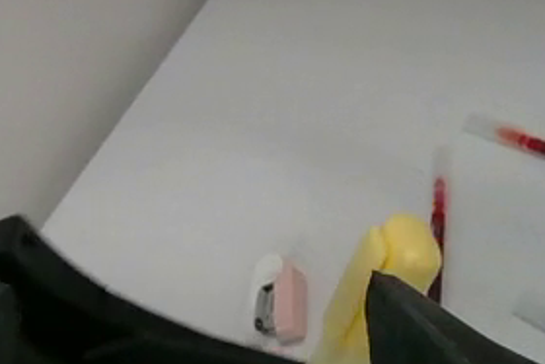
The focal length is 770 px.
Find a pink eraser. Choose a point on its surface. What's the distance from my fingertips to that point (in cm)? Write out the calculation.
Where the fingertips would meet: pixel (190, 295), depth ≈ 14.9 cm
Pink eraser: pixel (289, 287), depth ≈ 56.1 cm
Forward = object depth − fingertip depth = 56.1 − 14.9 = 41.2 cm
Right of the fingertips ≈ 5.7 cm
Down from the fingertips ≈ 4.7 cm
Total distance = √(forward² + right² + down²) = √(41.2² + 5.7² + 4.7²) = 41.9 cm
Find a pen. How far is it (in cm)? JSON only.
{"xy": [532, 312], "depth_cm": 46.5}
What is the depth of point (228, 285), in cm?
63.1
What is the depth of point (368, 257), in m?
0.21
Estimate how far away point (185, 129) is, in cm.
78.6
